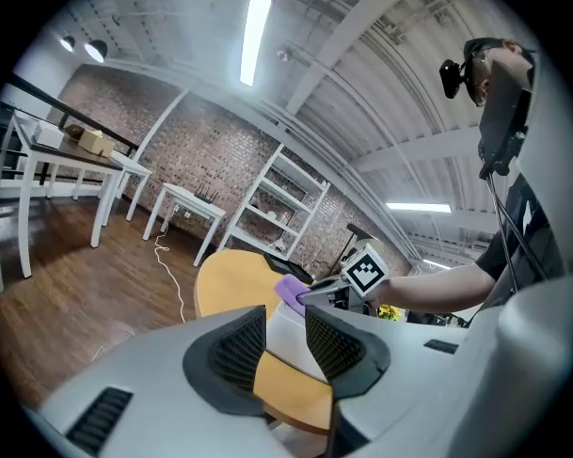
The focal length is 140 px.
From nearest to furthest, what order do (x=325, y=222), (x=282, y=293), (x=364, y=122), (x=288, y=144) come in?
(x=282, y=293) → (x=364, y=122) → (x=288, y=144) → (x=325, y=222)

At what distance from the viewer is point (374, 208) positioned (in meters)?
3.12

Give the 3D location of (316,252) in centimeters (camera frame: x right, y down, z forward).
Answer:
(65.6, 51.4, 303.5)

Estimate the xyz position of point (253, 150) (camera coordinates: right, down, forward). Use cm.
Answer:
(-59.8, -143.8, 236.5)

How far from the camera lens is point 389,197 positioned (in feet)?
9.83

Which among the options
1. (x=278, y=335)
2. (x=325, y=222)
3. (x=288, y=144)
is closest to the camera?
(x=278, y=335)

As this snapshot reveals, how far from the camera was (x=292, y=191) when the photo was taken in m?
2.68

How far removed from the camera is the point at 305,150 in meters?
2.64

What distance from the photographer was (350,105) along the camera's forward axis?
159.7 centimetres

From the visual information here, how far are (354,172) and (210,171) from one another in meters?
2.61

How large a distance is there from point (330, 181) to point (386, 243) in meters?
2.65

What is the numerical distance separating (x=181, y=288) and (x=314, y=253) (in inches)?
98.39

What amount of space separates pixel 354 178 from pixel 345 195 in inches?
19.30

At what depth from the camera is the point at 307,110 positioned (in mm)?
2106

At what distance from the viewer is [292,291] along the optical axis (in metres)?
0.31

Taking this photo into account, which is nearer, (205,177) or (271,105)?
(271,105)

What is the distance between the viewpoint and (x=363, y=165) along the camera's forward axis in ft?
7.56

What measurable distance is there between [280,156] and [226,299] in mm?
1971

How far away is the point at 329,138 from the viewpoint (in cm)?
252.4

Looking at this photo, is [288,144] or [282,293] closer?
[282,293]

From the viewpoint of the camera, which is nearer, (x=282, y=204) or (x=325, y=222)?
(x=282, y=204)

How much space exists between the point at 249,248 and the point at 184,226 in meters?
1.23

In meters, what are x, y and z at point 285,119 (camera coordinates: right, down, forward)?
(-0.020, -1.850, 2.070)
